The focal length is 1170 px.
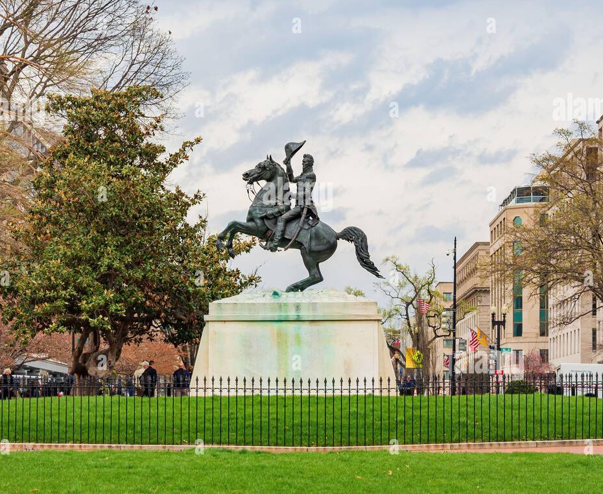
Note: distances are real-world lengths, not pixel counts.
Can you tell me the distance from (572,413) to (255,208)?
8034 millimetres

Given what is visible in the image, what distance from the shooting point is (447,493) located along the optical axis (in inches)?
517

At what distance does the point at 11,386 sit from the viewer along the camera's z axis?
70.0 feet

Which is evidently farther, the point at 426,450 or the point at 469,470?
the point at 426,450

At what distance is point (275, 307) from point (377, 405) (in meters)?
3.92

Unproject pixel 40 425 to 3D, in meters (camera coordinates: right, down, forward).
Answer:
(-4.71, 3.22, 21.09)

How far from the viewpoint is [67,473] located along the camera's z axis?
1451cm

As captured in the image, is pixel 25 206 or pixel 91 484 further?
pixel 25 206

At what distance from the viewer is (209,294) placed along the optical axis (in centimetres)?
3543

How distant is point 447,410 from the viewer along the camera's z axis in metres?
22.0

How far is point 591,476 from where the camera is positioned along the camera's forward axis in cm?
1443

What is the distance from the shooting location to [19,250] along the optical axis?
3162 cm

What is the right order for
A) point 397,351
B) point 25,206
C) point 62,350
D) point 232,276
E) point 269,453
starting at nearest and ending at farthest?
point 269,453 < point 25,206 < point 232,276 < point 397,351 < point 62,350

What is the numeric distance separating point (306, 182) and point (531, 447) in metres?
8.44

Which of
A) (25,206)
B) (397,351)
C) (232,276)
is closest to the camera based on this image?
(25,206)

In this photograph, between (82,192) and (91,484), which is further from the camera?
(82,192)

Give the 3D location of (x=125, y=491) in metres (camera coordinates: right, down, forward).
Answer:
(-1.99, 2.75, 13.21)

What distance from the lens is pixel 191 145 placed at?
1473 inches

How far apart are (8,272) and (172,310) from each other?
510cm

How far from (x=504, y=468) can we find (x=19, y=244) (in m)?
23.5

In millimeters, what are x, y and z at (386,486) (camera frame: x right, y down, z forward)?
(980, 2775, 13581)

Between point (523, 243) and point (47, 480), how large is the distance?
92.4 ft

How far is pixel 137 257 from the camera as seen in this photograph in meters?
35.3
